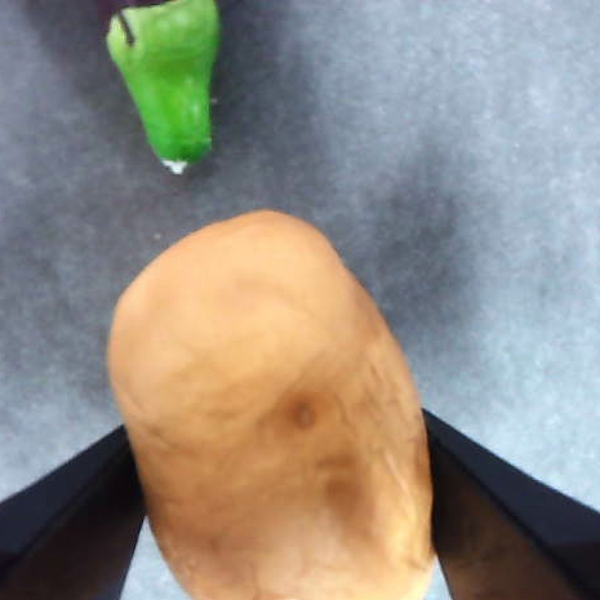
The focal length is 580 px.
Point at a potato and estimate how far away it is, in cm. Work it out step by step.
Pixel: (274, 412)
Edges: (138, 469), (414, 390)
Size in the image = √((414 − 138)² + (469 − 390)²) = 287 px
True size ≈ 5.1 cm
Distance from the camera = focal length × true size ÷ size in the image = 580 × 5.1 ÷ 287 = 10.3 cm
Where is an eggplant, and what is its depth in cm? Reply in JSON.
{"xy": [170, 76], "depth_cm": 11.6}
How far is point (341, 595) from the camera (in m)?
0.099
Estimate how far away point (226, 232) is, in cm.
10.1
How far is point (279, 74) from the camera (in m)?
0.142
